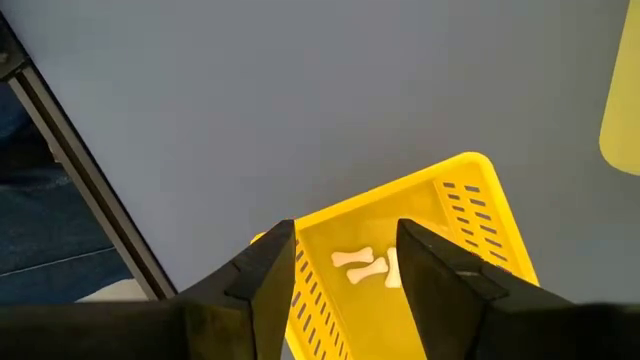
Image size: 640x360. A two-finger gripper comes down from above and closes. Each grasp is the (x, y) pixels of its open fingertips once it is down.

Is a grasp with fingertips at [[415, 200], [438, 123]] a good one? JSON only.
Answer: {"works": true}

